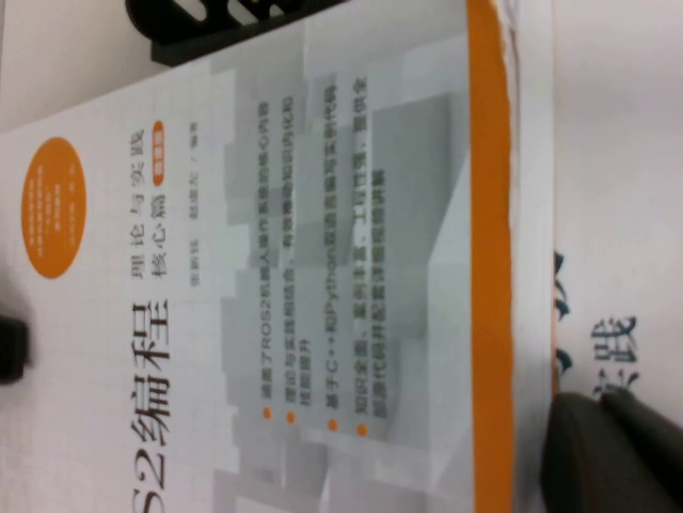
Is the camera more than 4.9 centimetres away from the spot at 505,18? (Y/N)
Y
Which is closer to where the photo was taken from, the spot at 272,226 or the spot at 652,144?
The spot at 652,144
What's the depth of the spot at 95,120 in this frame (centimeters)? Roughly is fine. Say it as you would aloud.
Eighteen centimetres
Does the spot at 267,90 lie farther from the camera than the spot at 44,134? (Y/N)
N
What distance is the spot at 324,254 from the camera at (centimeters)? Roughly is fine. Say it as you would aloud.
Thirteen centimetres
